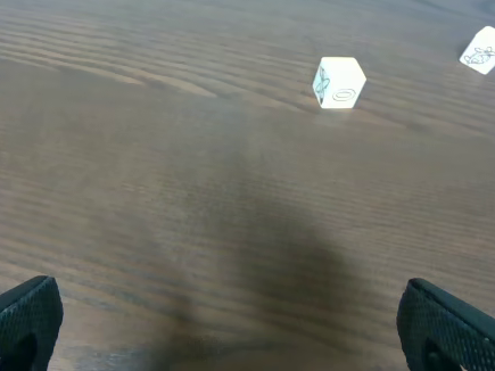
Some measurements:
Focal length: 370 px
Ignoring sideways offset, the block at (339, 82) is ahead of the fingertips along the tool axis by 8.7 inches.
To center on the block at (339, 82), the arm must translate right.
